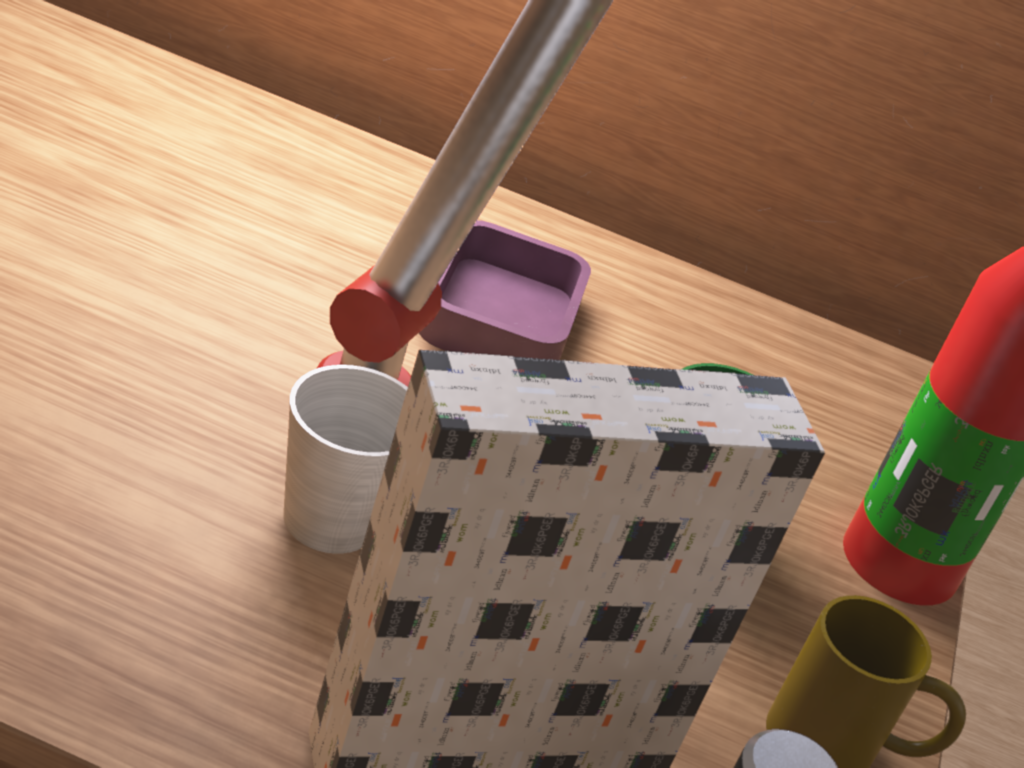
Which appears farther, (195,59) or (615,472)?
(195,59)

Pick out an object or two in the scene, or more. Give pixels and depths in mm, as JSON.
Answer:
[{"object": "box", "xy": [557, 562], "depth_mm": 805}, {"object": "tray", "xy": [508, 296], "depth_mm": 1334}]

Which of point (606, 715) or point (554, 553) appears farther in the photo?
point (606, 715)

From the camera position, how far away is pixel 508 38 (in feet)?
3.182

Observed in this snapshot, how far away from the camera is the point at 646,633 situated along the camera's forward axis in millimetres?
855

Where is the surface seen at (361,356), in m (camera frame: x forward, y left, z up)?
(1.104, 0.100, 0.018)

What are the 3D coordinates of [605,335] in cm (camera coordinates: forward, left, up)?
(133.2, -7.5, 3.9)

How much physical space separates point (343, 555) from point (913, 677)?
0.358 metres

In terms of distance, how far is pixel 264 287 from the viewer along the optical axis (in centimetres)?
126.1

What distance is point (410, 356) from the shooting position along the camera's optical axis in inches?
48.87

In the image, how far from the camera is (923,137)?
1.390 metres

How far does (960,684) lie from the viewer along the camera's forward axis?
7.660ft

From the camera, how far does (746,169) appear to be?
1.454 metres

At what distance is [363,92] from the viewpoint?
1.532 m

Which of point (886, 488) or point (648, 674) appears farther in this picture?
point (886, 488)

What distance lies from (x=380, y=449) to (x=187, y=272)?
0.884 feet

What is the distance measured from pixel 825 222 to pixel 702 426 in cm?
71.6

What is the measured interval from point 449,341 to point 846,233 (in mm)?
410
